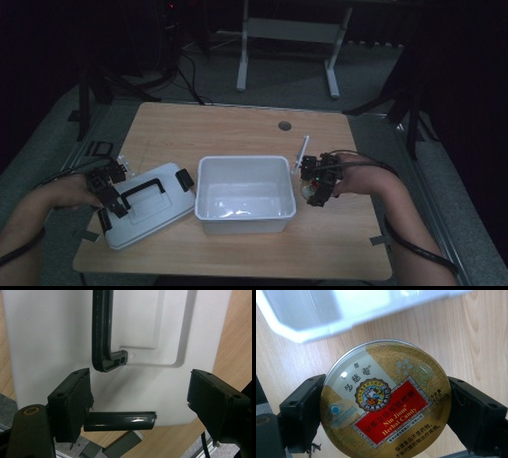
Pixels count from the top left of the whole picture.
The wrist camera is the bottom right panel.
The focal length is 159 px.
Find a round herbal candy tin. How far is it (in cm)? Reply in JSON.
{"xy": [386, 401], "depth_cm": 7.9}
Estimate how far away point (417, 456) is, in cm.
30.7
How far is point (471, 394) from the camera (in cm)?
7.4
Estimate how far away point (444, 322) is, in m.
0.24
